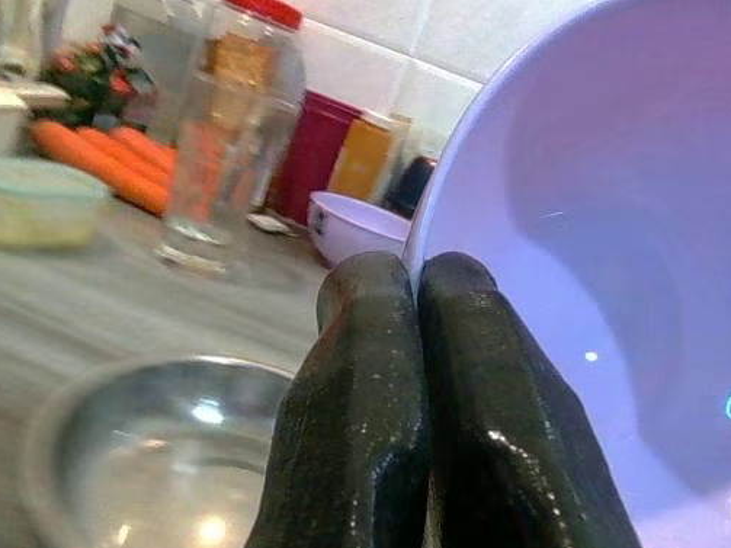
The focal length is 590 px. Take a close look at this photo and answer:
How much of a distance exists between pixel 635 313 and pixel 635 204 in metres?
0.027

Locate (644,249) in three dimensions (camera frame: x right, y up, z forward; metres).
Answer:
(0.068, 0.006, 0.143)

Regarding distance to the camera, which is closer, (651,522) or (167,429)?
(651,522)

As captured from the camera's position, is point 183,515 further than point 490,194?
Yes

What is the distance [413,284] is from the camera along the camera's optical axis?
0.089 meters

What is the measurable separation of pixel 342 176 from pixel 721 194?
576 millimetres

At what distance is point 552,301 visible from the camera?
0.138 meters

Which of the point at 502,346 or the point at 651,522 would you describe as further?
the point at 651,522

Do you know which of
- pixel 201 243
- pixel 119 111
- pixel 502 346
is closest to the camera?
pixel 502 346

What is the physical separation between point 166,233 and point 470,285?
0.423 m

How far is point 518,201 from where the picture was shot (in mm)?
130

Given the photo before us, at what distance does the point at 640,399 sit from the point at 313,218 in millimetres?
470

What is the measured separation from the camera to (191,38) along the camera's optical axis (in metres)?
0.757

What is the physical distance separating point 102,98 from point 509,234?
0.668 m

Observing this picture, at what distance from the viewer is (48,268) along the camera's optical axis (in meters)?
0.376

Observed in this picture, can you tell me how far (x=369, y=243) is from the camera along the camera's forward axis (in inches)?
22.23

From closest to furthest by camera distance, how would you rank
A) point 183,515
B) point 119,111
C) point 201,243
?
point 183,515, point 201,243, point 119,111

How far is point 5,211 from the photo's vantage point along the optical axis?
378mm

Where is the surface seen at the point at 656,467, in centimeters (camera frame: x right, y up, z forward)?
(7.2, -4.8, 14.6)

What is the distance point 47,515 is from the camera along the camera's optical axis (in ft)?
0.548

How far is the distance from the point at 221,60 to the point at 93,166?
8.82 inches

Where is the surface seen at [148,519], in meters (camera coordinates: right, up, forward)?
(-0.075, -0.085, 0.203)

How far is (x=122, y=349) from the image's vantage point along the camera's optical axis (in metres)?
0.315
